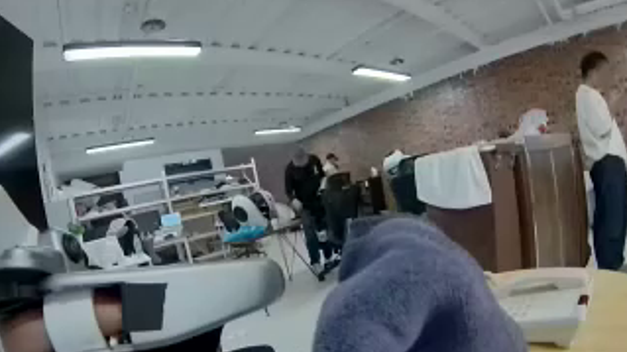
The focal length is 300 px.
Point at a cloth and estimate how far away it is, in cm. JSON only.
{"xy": [449, 179], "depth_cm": 118.0}
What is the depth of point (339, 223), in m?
3.099
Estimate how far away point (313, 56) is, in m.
3.832
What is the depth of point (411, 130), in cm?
521.3
